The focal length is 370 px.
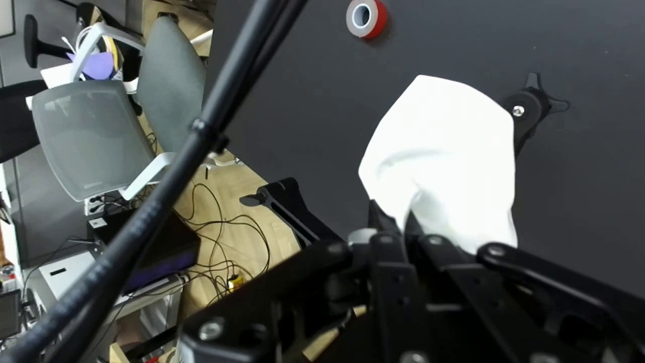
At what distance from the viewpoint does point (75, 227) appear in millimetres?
2618

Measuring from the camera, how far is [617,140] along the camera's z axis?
38.7 centimetres

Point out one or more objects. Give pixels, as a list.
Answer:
- cloth [448, 150]
- dark cable [166, 202]

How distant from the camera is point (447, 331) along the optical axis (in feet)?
0.290

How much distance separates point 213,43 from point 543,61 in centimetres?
59.3

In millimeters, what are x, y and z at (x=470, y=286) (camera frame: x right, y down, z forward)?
(38, 27, 95)

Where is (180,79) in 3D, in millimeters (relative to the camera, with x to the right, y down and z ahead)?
(-532, -386, 1370)

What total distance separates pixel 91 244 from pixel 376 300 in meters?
2.657

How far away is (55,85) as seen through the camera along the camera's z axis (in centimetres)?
163.0

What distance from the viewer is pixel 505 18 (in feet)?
1.392

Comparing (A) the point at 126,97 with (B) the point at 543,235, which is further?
(A) the point at 126,97

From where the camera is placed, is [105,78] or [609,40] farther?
[105,78]

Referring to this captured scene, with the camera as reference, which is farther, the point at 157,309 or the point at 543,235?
the point at 157,309

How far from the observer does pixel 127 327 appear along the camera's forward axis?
2.852m

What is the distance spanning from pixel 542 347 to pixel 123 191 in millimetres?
1541

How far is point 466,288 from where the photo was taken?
95 mm

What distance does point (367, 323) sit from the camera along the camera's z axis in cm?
9.1

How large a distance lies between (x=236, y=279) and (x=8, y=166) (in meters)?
1.485
